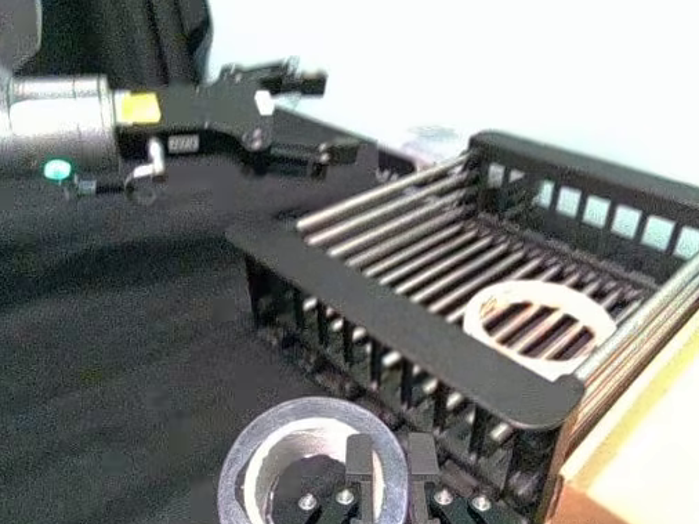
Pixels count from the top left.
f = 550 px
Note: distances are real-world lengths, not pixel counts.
The point at x=126, y=210 lies at a distance from the point at x=13, y=520 of about 35.7 cm.
The z-distance from the camera to the point at x=520, y=523 is 23.3 cm.
The depth of the point at x=126, y=210 is 56.3 cm.
The camera is separated from the point at x=553, y=109 by 51.6 cm.
From the viewpoint of this photo, the point at x=575, y=78 is 48.6 cm away.
Of the point at x=464, y=326 and the point at x=13, y=520, the shallower in depth is the point at x=13, y=520.
